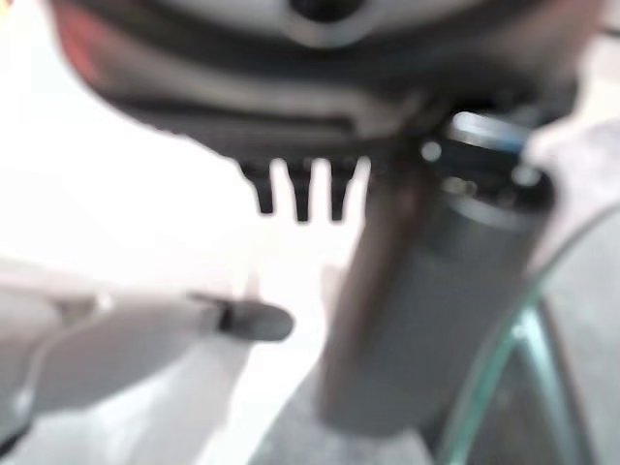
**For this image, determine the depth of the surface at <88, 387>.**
Its depth is about 142mm.

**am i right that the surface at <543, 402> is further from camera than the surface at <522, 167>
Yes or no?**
yes

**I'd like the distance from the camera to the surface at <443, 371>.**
66mm or so.

